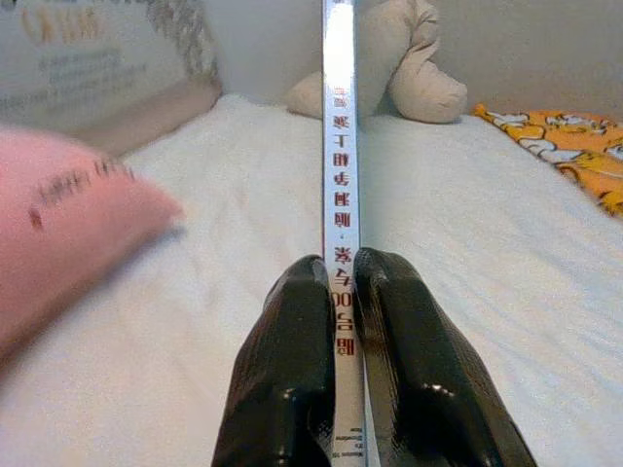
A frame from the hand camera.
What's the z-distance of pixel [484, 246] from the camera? Looks like 0.47 m.
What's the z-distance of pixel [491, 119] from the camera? Looks like 1.06 m.
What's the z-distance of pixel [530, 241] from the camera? Looks like 0.48 m.
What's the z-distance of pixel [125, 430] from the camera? Looks like 0.25 m.
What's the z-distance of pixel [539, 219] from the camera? Looks like 0.54 m.
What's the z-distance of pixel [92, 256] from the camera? Looks like 0.34 m.
